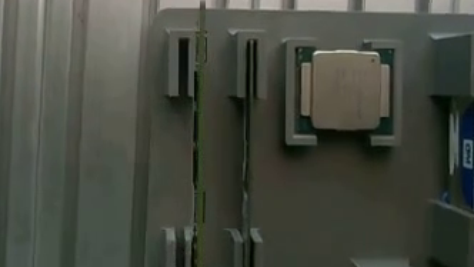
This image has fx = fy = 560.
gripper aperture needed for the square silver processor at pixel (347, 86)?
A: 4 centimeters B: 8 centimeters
A
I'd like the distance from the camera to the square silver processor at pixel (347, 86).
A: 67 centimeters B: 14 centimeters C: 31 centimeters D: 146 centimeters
C
